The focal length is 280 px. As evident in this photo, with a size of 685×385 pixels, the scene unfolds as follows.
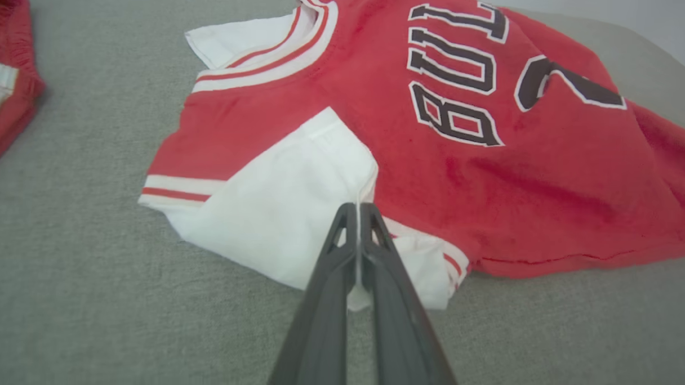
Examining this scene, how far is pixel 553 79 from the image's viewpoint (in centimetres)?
15.8

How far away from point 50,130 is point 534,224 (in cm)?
29.1

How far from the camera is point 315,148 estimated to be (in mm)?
145

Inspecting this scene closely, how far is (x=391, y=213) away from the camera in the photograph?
0.455 feet

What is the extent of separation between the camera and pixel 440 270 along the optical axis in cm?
11.8

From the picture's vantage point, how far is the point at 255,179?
139mm

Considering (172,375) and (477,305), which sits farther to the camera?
(477,305)

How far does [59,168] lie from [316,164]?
140 millimetres

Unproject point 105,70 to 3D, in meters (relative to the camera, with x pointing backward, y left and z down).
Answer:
(-0.189, 0.165, -0.085)

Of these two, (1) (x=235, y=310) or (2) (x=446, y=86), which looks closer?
(1) (x=235, y=310)

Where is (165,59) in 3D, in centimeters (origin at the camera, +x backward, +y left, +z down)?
(-20.1, 12.9, -9.7)

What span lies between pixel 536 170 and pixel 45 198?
0.267 metres

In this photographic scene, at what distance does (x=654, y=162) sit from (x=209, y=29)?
0.321m

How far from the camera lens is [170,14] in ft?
0.792

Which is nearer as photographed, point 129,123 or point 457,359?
point 457,359

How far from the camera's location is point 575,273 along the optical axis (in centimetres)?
15.8

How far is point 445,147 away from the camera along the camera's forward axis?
15.9 cm

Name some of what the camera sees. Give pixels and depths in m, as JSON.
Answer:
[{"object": "garment", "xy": [494, 158], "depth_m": 0.159}]
